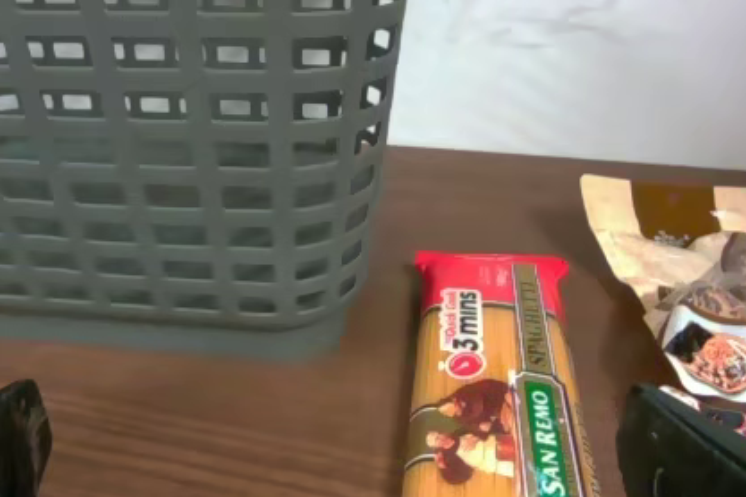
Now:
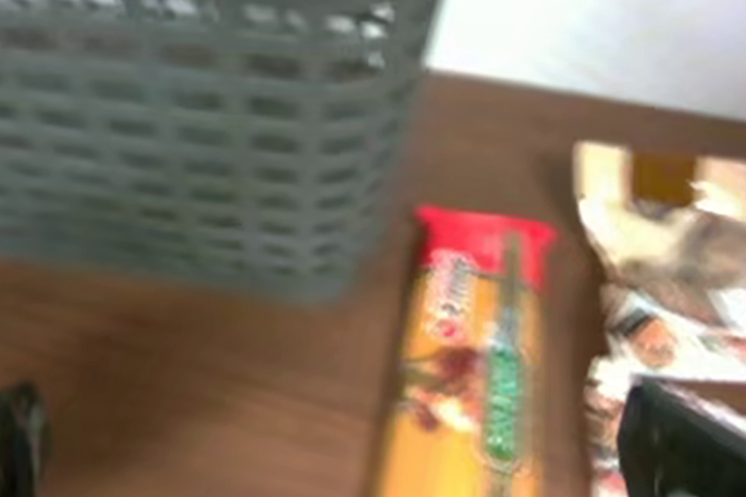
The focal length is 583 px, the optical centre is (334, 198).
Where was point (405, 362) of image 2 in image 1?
[421, 408]
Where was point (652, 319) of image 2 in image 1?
[711, 334]
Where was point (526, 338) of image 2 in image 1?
[561, 369]
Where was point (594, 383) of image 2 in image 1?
hidden
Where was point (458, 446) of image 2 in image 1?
[504, 496]
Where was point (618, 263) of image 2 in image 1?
[654, 292]
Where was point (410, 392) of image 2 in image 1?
[432, 440]
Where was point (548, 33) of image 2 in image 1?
[526, 97]
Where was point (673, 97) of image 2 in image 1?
[664, 153]
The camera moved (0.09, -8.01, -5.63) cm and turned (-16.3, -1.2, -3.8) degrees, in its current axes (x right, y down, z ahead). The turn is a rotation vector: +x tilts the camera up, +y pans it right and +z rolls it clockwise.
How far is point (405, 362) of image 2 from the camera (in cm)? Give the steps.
Match in image 1: (421, 408)
Lens distortion: small
With the camera's turn undone = (421, 408) rotated by (16.3, 1.2, 3.8) degrees = (420, 239)
Disparity in y = 239 - 362 = -123 px
Pixels from centre = 239 - 198 = 41 px
Depth = (focal length * move down - pixels from centre * move ahead) / disparity = (583 * (-8.01) - 41 * (-5.63)) / (-123) = (-4669.83 - (-230.83)) / (-123) = -4439 / (-123) = 36.1 cm
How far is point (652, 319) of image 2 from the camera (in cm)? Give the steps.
Match in image 1: (711, 334)
Lens distortion: small
With the camera's turn undone = (711, 334) rotated by (16.3, 1.2, 3.8) degrees = (712, 191)
Disparity in y = 191 - 319 = -128 px
Pixels from centre = 191 - 198 = -7 px
Depth = (focal length * move down - pixels from centre * move ahead) / disparity = (583 * (-8.01) - (-7) * (-5.63)) / (-128) = (-4669.83 - 39.41) / (-128) = -4709.24 / (-128) = 36.8 cm
